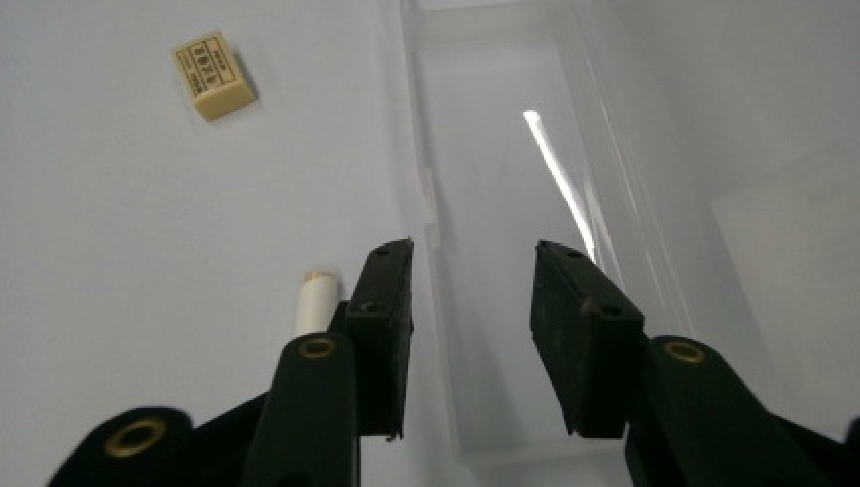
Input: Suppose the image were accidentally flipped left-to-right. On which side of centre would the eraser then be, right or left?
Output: right
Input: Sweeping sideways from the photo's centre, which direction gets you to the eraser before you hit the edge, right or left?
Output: left
